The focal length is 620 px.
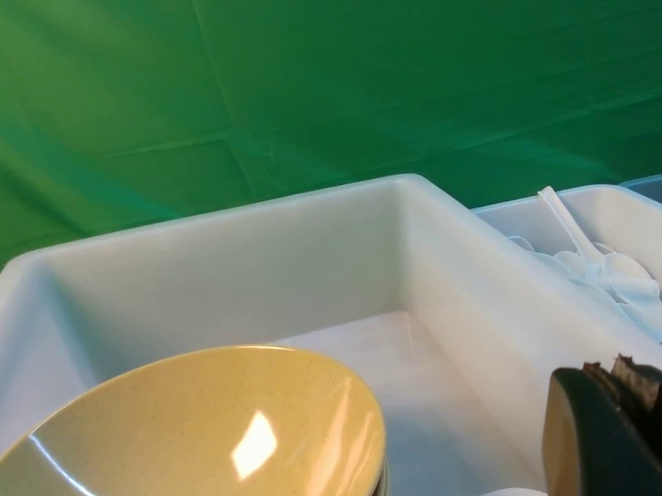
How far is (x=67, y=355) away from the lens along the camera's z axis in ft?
1.870

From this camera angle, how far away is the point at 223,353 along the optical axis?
0.436 m

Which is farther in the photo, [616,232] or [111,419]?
[616,232]

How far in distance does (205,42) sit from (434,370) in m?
0.364

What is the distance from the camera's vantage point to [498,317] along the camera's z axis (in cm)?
46.7

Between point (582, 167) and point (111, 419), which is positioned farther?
point (582, 167)

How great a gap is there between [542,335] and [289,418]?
0.178m

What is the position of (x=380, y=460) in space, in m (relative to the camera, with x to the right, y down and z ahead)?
(0.026, 0.111, 0.323)

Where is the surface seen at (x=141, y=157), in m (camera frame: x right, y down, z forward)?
(-0.177, -0.085, 0.598)

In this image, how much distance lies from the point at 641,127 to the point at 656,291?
192mm

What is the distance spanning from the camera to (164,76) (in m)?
0.570

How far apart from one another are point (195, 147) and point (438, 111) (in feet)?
0.791

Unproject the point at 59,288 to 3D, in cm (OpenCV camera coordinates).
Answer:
(-24.6, 3.7, 58.3)

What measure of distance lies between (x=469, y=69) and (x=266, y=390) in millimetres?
375

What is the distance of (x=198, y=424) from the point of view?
43.0cm

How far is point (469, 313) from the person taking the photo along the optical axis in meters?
0.520

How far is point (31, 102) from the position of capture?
1.845 ft

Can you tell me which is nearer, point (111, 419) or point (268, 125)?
point (111, 419)

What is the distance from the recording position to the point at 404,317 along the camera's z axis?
68.0 centimetres

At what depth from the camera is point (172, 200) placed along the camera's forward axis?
0.622m

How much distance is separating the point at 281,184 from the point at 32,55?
0.786ft
